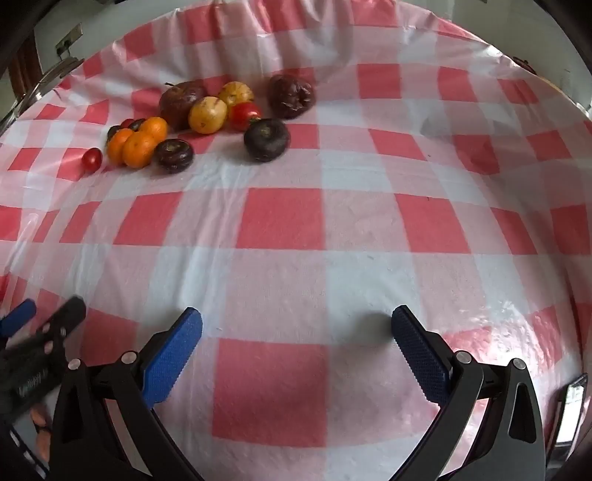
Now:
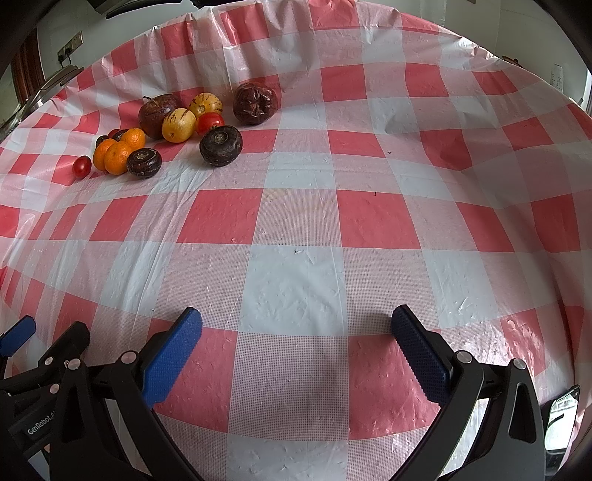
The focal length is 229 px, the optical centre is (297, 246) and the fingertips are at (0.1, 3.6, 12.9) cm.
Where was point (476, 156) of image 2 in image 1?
[503, 163]
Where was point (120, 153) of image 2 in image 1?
[142, 145]
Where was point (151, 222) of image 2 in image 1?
[195, 224]
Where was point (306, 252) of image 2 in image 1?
[384, 259]
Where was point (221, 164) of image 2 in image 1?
[269, 160]
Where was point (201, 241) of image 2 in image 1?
[266, 247]
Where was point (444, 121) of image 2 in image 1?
[474, 127]
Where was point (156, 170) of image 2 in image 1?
[189, 164]
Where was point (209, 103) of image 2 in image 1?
[241, 92]
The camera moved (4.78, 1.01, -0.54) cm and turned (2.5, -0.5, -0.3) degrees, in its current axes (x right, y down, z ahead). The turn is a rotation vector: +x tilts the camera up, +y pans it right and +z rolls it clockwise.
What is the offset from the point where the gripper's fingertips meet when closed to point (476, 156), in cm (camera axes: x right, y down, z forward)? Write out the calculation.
Same point in image 1: (503, 163)
Lens distortion: too large to triangulate
Depth by eye: about 18.1 cm
Right of the camera: about 19.9 cm
Down from the camera: about -10.0 cm
From the fingertips = (right, down, depth) - fingertips = (19.9, -10.0, 18.1) - (0.1, 3.6, 12.9) = (19.8, -13.6, 5.2) cm
Between the fingers? no
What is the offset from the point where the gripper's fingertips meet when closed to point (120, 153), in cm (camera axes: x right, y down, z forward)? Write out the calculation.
Same point in image 1: (142, 145)
Lens distortion: too large to triangulate
Depth by eye: about 18.9 cm
Right of the camera: about -20.5 cm
Down from the camera: about -10.7 cm
From the fingertips = (right, down, depth) - fingertips = (-20.5, -10.7, 18.9) - (0.1, 3.6, 12.9) = (-20.6, -14.3, 6.0) cm
Between the fingers? no
